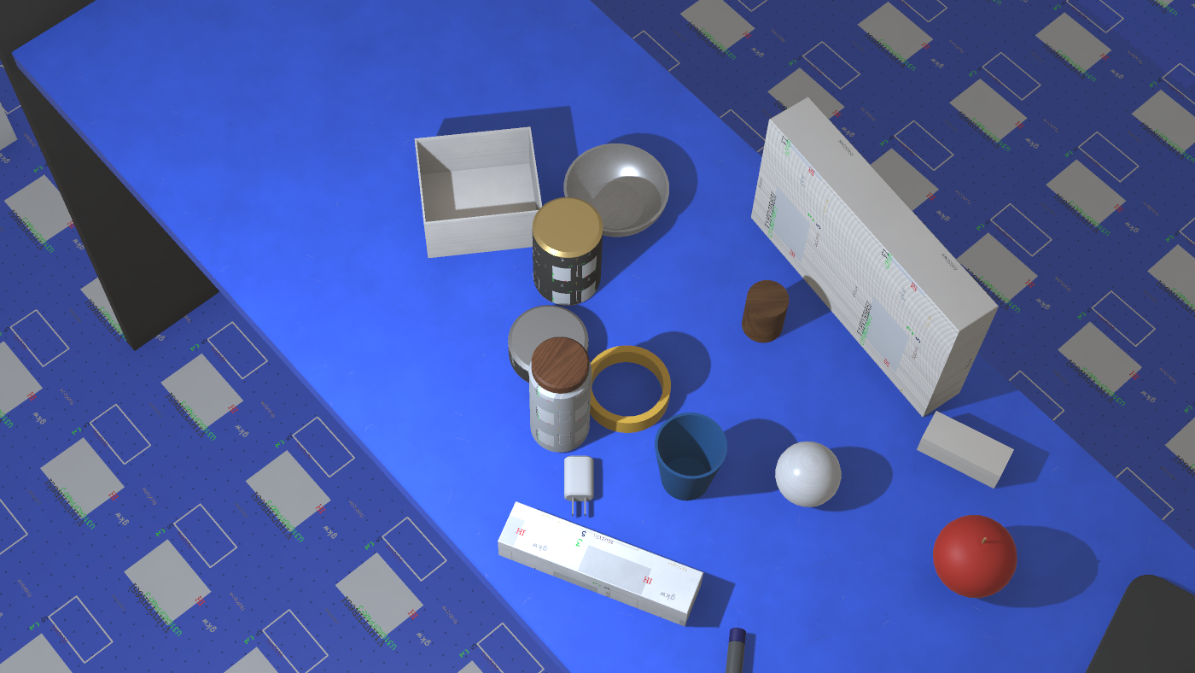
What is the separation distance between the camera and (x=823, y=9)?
10.083 ft

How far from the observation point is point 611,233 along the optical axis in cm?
194.3

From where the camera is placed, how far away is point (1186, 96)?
118.28 inches

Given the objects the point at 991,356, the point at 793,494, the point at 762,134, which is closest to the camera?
the point at 793,494

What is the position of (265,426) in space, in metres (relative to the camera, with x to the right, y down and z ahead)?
(-0.498, 0.135, 2.678)

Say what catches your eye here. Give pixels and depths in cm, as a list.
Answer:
- cup (689, 454): 185.2 cm
- cylinder (765, 311): 187.7 cm

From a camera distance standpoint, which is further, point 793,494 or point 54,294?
point 54,294

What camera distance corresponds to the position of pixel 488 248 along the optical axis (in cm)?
196.5

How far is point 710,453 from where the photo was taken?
182.5cm

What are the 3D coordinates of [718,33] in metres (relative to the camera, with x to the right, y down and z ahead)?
(0.206, -0.516, 3.044)

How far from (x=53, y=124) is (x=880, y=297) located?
107.2 cm

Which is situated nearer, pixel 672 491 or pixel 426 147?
pixel 672 491

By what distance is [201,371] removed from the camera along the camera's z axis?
8.923ft

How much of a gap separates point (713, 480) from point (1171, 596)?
473mm

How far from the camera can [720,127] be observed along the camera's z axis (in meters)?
2.057

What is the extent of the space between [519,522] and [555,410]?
0.389ft

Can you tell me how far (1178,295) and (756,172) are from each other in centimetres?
108.9

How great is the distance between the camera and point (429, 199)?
1.998 m
